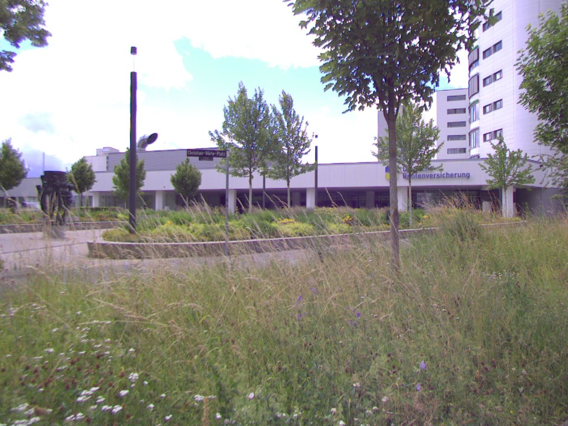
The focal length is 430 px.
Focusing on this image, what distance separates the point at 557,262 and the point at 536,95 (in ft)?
22.4

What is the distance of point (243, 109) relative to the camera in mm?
19528

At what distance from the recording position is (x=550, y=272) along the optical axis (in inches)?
228

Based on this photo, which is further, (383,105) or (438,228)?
(438,228)

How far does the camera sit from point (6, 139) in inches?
1287

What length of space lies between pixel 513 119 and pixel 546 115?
3860 centimetres

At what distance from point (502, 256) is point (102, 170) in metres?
55.7

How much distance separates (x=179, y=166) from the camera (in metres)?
43.2

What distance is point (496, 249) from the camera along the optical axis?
23.5 feet

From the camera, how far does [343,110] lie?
6.17 meters

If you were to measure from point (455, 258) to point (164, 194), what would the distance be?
50574mm

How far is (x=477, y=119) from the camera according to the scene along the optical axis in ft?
171

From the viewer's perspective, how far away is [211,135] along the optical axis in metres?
20.4

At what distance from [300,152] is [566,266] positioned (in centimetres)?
1775

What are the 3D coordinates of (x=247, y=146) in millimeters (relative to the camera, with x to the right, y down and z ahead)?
(-1702, -3017, 20556)

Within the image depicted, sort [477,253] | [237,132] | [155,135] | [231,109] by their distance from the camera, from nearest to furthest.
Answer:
[477,253], [237,132], [231,109], [155,135]

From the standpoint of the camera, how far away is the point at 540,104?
11.9 meters

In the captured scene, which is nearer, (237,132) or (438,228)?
(438,228)

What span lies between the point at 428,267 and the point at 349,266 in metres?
1.23

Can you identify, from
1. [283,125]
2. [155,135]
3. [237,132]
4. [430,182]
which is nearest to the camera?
[237,132]

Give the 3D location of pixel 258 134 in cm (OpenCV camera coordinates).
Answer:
(-116, -350, 2013)

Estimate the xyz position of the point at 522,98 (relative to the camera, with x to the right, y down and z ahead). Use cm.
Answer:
(677, -312, 1172)
